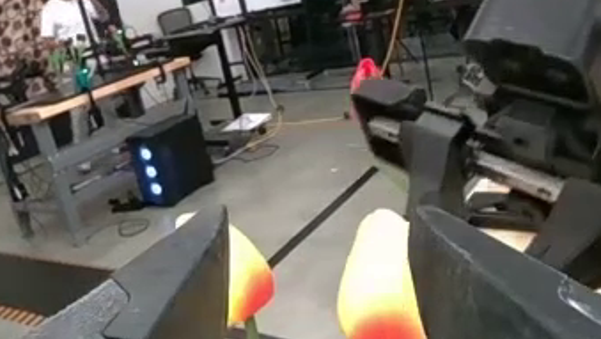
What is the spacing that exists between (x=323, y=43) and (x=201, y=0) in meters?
1.84

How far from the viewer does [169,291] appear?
0.07 metres

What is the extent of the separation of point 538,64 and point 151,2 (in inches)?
219.48

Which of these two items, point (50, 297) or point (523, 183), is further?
point (50, 297)

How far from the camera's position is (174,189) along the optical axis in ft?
12.11

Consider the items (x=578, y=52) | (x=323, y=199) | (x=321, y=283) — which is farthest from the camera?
(x=323, y=199)

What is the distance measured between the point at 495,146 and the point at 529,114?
0.02 metres

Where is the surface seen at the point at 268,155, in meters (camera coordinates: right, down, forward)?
(-0.244, -0.108, 4.269)

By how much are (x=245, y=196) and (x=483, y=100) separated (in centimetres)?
336.3

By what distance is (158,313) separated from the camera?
66 millimetres

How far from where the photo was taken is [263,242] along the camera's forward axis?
296.7cm

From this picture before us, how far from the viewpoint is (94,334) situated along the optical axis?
0.06 meters

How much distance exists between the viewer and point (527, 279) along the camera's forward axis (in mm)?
77

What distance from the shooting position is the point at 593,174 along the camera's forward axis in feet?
0.83

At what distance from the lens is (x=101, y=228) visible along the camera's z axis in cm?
352.2

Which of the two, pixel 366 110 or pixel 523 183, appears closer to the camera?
pixel 523 183

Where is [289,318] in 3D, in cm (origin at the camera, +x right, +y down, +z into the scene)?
(-4.6, 58.4, 229.8)

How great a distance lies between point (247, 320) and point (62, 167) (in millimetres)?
3431

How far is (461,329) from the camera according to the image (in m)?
0.09

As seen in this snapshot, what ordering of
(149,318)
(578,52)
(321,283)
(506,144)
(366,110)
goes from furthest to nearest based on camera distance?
1. (321,283)
2. (366,110)
3. (506,144)
4. (578,52)
5. (149,318)

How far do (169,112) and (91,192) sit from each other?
0.75 m

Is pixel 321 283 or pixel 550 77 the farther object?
pixel 321 283

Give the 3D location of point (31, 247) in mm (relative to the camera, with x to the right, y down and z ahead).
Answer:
(-1662, 481, 3463)
